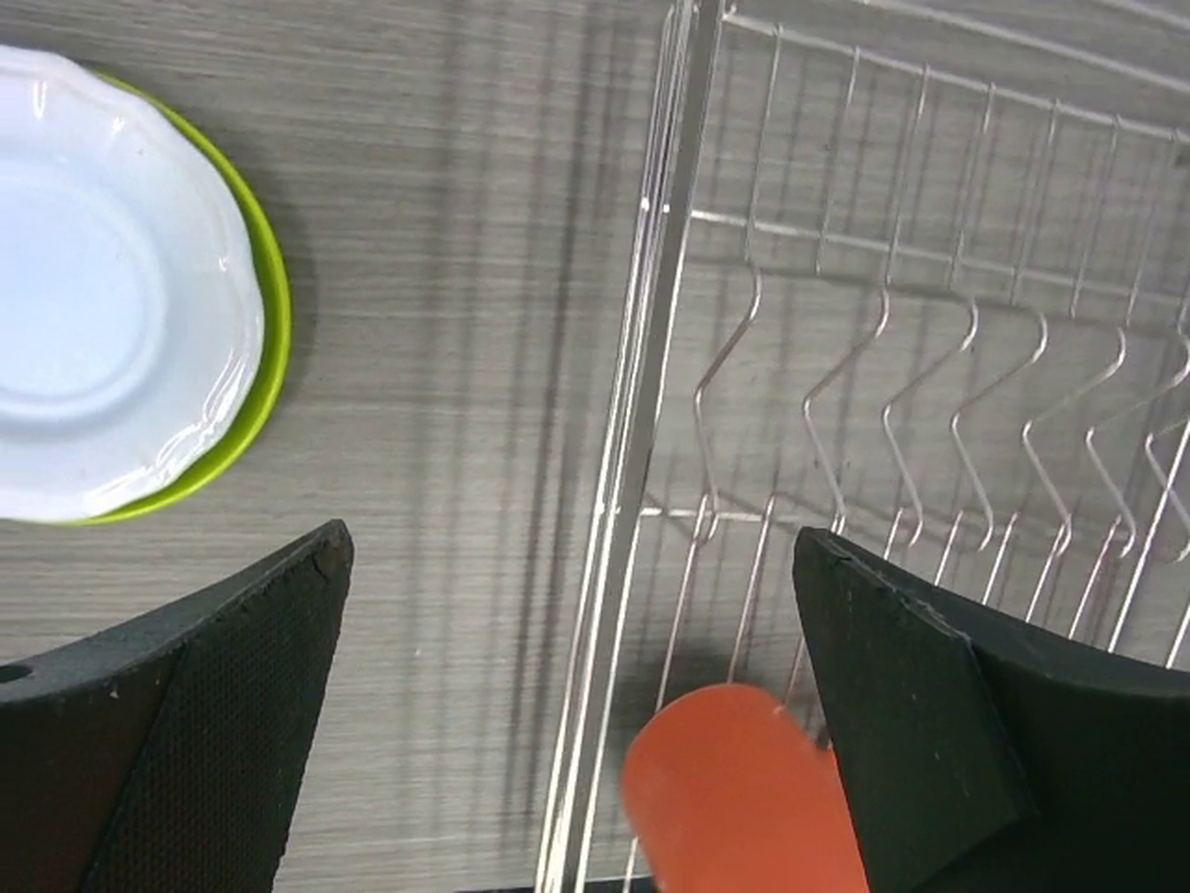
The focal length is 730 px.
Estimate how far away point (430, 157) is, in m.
0.266
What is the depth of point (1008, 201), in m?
0.312
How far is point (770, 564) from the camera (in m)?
0.328
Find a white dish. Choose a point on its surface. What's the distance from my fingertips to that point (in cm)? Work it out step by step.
Where the fingertips would meet: pixel (580, 540), depth ≈ 14.9 cm
White dish: pixel (95, 279), depth ≈ 24.2 cm
Ahead = object depth − fingertip depth = 24.2 − 14.9 = 9.3 cm
Right of the fingertips ≈ -16.4 cm
Down from the fingertips ≈ -7.5 cm
Total distance = √(ahead² + right² + down²) = √(9.3² + (-16.4)² + (-7.5)²) = 20.3 cm
